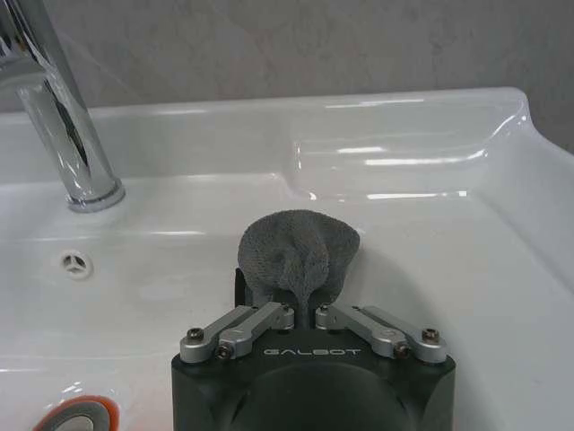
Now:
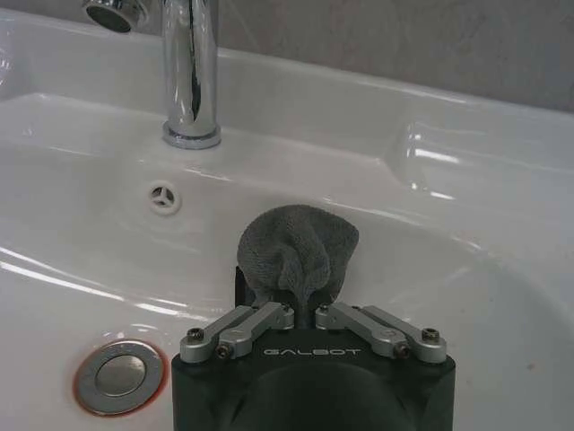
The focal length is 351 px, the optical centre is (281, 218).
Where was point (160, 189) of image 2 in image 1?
[70, 257]
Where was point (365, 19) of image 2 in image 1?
[226, 50]
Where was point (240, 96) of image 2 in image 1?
[134, 148]
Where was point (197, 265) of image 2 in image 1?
[126, 316]
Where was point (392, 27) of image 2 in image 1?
[252, 52]
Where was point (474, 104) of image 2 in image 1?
[349, 103]
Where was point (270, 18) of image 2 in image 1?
[141, 70]
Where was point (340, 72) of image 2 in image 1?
[218, 104]
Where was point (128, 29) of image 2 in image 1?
out of view
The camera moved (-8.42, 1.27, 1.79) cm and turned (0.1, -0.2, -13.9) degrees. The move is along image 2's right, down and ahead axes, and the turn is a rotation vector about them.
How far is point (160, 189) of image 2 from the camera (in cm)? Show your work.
Match in image 1: (70, 257)
Lens distortion: small
Without the rotation = (70, 257) rotated by (-0.1, 0.2, 13.9) degrees = (68, 206)
Disparity in x = 68 - 160 = -92 px
Pixels from centre = 68 - 281 = -213 px
Depth = (focal length * move right - pixels from centre * move ahead) / disparity = (351 * (-8.42) - (-213) * 1.79) / (-92) = (-2955.42 - (-381.27)) / (-92) = -2574.15 / (-92) = 28.0 cm
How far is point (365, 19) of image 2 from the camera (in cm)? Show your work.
Match in image 1: (226, 50)
Lens distortion: small
Without the rotation = (226, 50) rotated by (-0.1, 0.2, 13.9) degrees = (269, 43)
Disparity in x = 269 - 365 = -96 px
Pixels from centre = 269 - 281 = -12 px
Depth = (focal length * move right - pixels from centre * move ahead) / disparity = (351 * (-8.42) - (-12) * 1.79) / (-96) = (-2955.42 - (-21.48)) / (-96) = -2933.94 / (-96) = 30.6 cm
